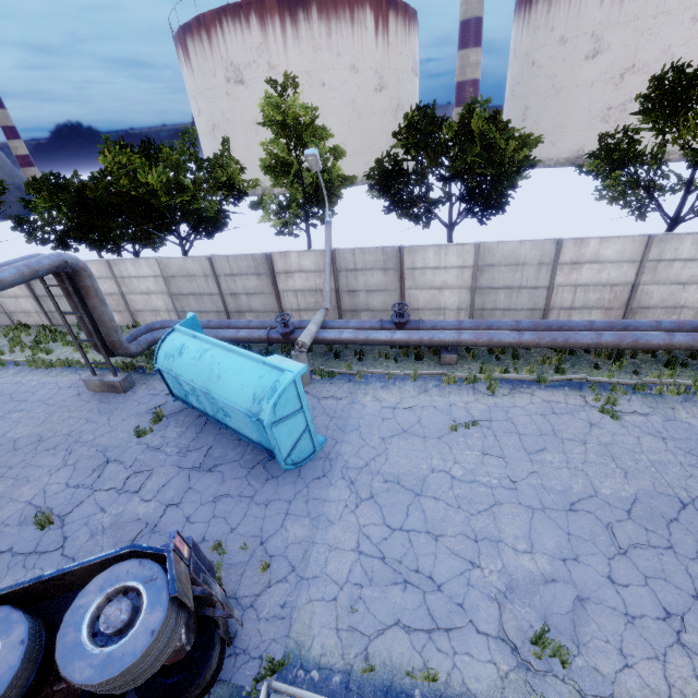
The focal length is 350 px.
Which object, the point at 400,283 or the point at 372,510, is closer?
the point at 372,510

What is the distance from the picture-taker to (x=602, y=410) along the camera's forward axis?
10.1 meters

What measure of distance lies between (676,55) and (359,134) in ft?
168

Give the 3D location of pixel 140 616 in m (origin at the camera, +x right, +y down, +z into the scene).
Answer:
(-2.55, 3.27, 4.26)

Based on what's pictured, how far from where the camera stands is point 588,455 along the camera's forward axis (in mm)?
8953

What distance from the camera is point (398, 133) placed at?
55.6 ft

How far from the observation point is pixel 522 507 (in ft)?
25.9

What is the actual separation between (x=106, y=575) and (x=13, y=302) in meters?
22.9

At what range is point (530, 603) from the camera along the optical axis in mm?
6266

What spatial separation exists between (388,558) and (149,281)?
16811mm

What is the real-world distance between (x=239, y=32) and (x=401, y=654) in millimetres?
85839

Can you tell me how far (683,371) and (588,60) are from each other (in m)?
75.6

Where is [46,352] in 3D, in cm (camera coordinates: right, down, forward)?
(-1480, 19, 1706)

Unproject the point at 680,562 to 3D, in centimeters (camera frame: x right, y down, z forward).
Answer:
(629, 405, 663)

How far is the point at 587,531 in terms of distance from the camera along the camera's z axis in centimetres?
729

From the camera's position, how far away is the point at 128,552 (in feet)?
16.2

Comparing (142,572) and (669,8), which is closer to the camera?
(142,572)

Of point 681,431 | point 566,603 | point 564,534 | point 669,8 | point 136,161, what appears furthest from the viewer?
point 669,8

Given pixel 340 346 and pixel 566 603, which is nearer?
pixel 566 603

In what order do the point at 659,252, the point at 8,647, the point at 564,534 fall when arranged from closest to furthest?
the point at 8,647
the point at 564,534
the point at 659,252

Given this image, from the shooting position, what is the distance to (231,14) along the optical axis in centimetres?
6109

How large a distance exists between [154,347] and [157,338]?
203 cm

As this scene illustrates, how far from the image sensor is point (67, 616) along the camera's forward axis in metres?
4.28
